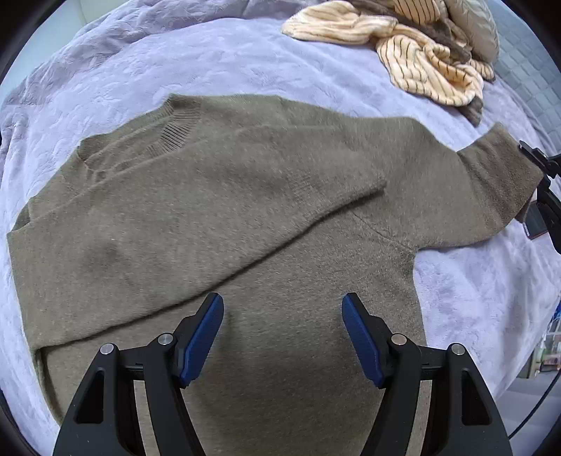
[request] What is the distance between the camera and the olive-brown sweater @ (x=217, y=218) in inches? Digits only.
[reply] 5.7
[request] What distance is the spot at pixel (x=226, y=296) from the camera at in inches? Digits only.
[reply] 5.3
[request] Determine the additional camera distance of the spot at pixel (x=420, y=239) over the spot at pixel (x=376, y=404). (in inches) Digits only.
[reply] 1.5
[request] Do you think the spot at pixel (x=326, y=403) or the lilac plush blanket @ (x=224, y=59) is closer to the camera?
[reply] spot at pixel (x=326, y=403)
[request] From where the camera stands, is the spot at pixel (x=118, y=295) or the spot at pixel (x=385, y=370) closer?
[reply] spot at pixel (x=385, y=370)
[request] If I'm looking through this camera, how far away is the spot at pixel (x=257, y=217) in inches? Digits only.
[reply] 5.8
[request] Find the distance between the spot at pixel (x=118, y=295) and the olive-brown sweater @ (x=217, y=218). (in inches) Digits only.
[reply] 3.9
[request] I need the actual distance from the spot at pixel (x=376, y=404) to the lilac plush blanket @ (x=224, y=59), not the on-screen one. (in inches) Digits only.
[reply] 15.6
